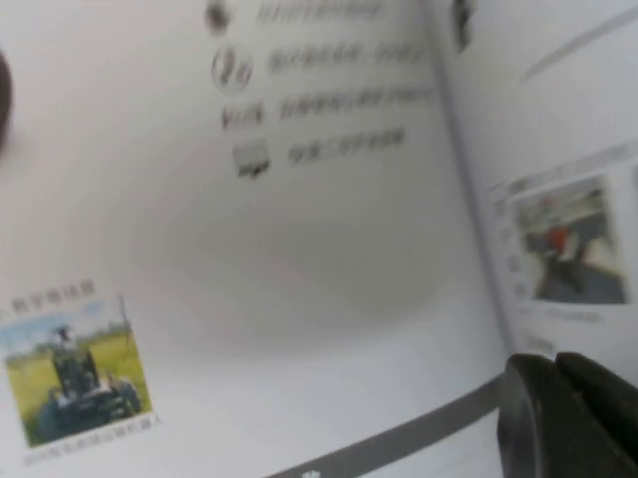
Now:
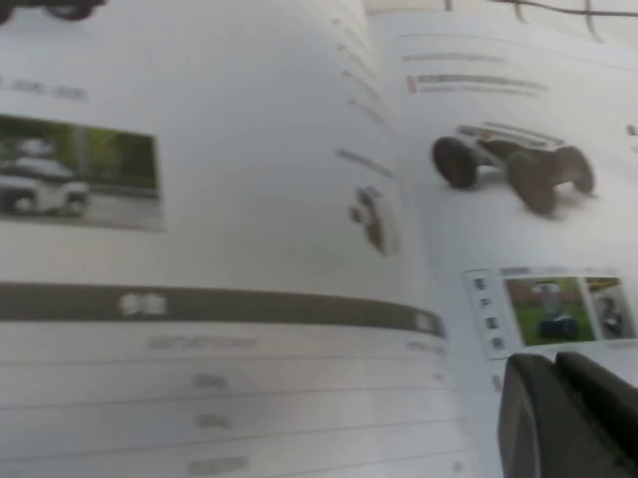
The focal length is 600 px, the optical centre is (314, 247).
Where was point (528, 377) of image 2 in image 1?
on the gripper
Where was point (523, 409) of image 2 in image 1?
on the gripper
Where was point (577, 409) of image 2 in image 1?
on the gripper
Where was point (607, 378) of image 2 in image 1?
on the gripper
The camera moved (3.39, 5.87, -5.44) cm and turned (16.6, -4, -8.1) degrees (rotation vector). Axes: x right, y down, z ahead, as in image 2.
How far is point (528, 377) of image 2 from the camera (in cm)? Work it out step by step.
Match in image 1: it moves with the camera, so can't triangulate
Depth ≈ 9.9 cm
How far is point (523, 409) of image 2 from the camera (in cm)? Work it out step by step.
Match in image 1: it moves with the camera, so can't triangulate
Depth ≈ 9.8 cm
